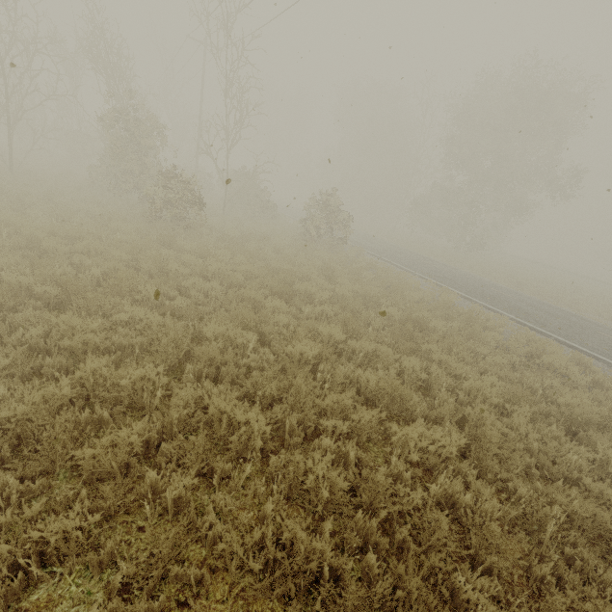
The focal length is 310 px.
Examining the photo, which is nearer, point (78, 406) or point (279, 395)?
point (78, 406)

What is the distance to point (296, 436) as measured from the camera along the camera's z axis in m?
4.38

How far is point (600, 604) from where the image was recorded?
270 centimetres

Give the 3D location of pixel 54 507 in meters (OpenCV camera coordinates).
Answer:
(-2.39, 1.91, 2.93)

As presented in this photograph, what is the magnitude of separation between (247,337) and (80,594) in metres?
4.01

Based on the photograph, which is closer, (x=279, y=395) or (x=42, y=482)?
(x=42, y=482)

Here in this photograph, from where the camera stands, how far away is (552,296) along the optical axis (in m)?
20.6

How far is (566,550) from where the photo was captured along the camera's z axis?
3.65 m

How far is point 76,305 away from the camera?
568 cm

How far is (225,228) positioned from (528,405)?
14397 mm

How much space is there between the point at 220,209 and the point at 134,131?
7.33 meters

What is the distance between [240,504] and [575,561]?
12.6 feet

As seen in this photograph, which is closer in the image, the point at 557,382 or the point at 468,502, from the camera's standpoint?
the point at 468,502

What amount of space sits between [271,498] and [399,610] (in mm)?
1439

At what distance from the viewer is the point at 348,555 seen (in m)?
3.21

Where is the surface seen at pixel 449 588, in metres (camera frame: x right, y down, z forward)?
(1.40, 2.75, 3.01)

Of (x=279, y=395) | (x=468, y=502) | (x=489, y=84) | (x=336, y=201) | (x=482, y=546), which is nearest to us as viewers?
(x=482, y=546)

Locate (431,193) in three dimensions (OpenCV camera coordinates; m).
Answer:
(12.03, -10.84, 29.65)

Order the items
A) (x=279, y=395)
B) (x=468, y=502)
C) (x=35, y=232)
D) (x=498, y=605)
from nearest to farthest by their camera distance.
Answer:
(x=498, y=605), (x=468, y=502), (x=279, y=395), (x=35, y=232)

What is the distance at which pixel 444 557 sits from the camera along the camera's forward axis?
310 centimetres

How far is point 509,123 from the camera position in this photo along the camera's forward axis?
76.7 feet

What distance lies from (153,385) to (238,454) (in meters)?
1.87
